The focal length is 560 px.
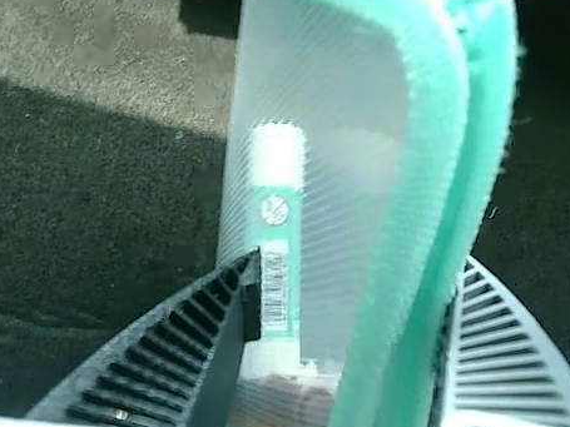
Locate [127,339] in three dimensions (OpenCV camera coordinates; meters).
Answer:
(-0.028, 0.022, 0.103)

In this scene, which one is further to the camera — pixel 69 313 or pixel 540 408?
pixel 69 313

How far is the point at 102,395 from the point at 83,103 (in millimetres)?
253

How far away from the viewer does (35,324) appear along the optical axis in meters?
0.271

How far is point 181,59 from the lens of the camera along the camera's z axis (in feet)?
1.078

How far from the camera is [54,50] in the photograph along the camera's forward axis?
0.317 metres

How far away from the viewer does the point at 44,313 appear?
27.3 centimetres

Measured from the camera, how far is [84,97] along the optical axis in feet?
1.022

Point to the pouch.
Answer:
[327, 122]

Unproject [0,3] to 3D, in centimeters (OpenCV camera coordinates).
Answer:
(-16.0, -11.8, 31.9)

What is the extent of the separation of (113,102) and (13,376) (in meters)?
0.146

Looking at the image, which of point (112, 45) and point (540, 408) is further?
point (112, 45)

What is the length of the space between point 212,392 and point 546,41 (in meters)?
0.370

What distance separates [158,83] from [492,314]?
0.860ft

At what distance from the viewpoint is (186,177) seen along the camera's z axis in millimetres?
309

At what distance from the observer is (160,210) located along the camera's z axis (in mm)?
301

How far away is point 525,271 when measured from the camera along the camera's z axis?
1.051ft

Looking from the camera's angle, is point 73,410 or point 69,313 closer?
point 73,410
